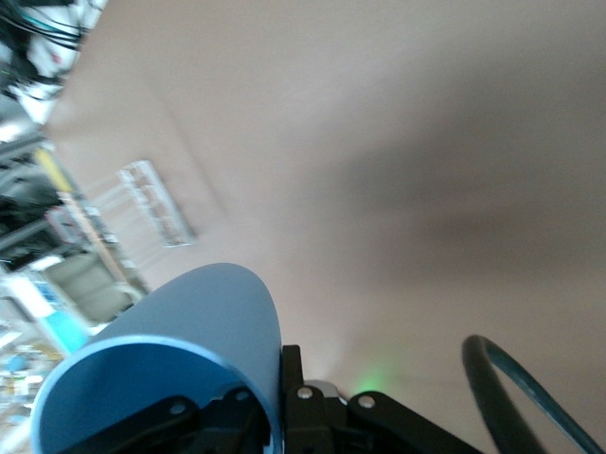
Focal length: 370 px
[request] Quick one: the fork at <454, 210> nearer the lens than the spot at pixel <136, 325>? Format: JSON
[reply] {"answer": null}
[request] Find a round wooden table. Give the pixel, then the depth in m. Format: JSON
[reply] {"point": null, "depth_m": null}
